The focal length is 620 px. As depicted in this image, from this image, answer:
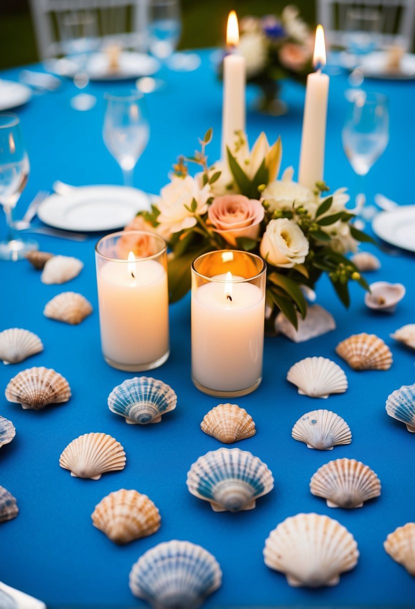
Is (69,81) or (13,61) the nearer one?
(69,81)

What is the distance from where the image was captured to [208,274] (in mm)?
969

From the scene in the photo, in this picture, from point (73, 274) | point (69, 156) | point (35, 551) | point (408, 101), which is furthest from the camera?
point (408, 101)

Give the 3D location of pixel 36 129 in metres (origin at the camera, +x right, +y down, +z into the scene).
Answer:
(-0.57, -0.58, 2.07)

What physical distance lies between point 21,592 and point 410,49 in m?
5.65

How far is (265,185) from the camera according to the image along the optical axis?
108 cm

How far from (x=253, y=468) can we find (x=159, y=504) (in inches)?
4.9

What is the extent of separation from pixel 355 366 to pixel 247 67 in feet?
4.66

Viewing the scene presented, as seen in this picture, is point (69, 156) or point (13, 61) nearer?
point (69, 156)

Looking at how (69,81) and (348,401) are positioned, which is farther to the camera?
(69,81)

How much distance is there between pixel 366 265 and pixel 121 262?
0.58 metres

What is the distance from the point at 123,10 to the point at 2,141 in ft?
9.05

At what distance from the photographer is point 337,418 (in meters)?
0.87

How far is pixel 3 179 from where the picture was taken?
124 cm

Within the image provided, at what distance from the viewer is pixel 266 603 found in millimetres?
647

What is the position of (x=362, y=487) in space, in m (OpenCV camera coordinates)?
(0.19, 0.22, 0.76)

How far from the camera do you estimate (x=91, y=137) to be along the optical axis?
6.70 feet

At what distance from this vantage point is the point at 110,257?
104cm

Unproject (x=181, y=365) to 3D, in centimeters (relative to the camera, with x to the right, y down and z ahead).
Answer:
(-4, 10, 104)

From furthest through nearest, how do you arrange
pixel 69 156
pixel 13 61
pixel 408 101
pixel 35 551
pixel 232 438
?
pixel 13 61
pixel 408 101
pixel 69 156
pixel 232 438
pixel 35 551

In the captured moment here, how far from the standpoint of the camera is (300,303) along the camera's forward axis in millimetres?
1001

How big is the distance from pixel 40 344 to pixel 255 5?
7.14 m

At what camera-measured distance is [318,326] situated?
1.12 metres
